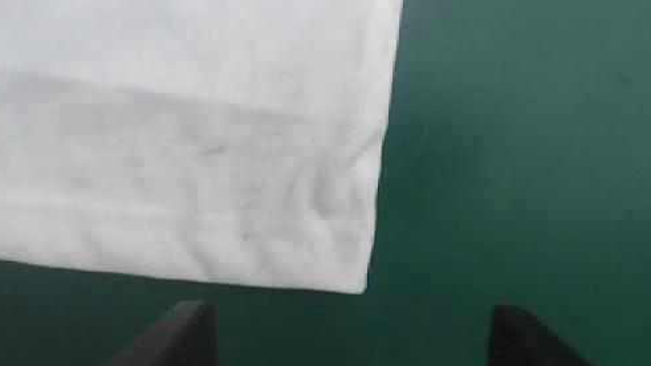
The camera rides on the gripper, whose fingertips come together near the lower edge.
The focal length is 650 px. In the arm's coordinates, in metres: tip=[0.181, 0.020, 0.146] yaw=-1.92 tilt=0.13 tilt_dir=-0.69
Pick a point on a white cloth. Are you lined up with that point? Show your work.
White cloth: at (158, 69)
Where the gripper would land: (338, 230)
Error right in the image ≈ -0.050 m
Error up in the image ≈ 0.046 m
Image right, in the arm's axes = (cos(yaw), sin(yaw)) = (cos(-1.92), sin(-1.92)) = (-0.342, -0.940)
Image up, in the arm's axes = (-sin(yaw), cos(yaw)) = (0.940, -0.342)
Move = error right × image right + error up × image up = -0.050 × (-0.342, -0.940) + 0.046 × (0.940, -0.342) = (0.060, 0.031) m
Target = tip + move = (0.181, 0.020) + (0.060, 0.031) = (0.241, 0.051) m
Distance to move = √(0.060² + 0.031²) = 0.068 m
Lined up (within 0.02 m)? 0.068 ≥ 0.02, so no
